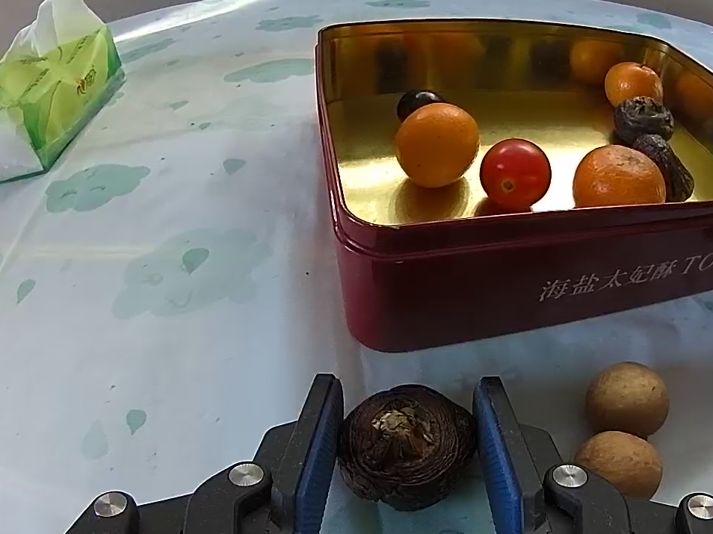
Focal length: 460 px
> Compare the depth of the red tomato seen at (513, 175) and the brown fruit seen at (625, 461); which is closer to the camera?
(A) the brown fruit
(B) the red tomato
A
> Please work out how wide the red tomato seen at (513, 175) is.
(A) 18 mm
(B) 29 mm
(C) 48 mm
B
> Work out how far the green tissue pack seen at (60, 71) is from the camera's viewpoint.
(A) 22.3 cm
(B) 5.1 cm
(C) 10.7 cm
A
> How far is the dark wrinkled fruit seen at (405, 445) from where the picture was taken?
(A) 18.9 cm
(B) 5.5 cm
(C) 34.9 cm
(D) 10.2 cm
D
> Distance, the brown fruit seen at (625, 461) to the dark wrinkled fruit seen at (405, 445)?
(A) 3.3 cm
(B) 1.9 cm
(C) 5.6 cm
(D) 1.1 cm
C
